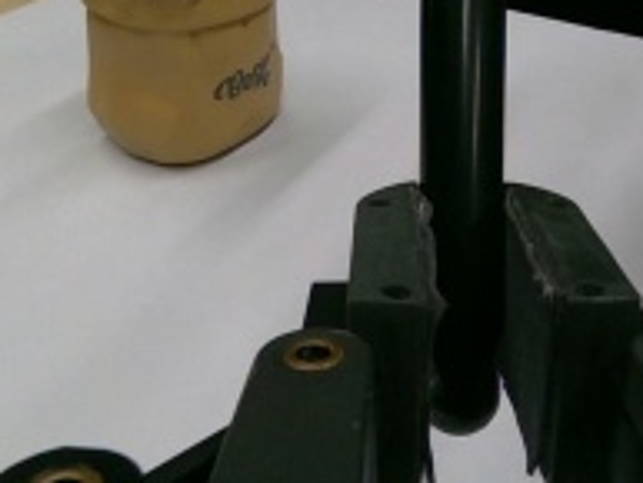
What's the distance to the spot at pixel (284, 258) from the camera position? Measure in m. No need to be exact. 0.27 metres.
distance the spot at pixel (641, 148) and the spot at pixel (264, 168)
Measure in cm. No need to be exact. I get 17 centimetres.
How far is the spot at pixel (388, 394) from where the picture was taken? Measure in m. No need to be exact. Maybe 0.08 metres.
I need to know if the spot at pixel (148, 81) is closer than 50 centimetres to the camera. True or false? True
